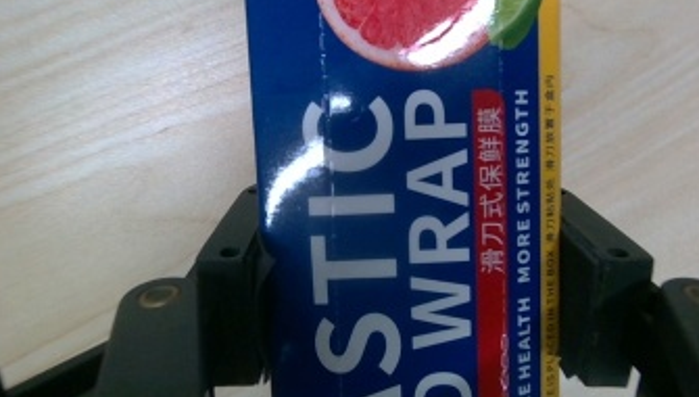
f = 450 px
**How far is it from the plastic wrap box @ (x=405, y=193) over to the surface at (x=30, y=360)?**
12 centimeters.

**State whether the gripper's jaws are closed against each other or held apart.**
Held apart

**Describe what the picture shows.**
A blue box of plastic wrap with a grapefruit picture and white lettering sits between two black gripper fingers above a pale wood-grain surface.

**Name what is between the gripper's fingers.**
A blue plastic wrap box

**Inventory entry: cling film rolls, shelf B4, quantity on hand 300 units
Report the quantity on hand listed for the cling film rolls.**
The quantity on hand is 300 units.

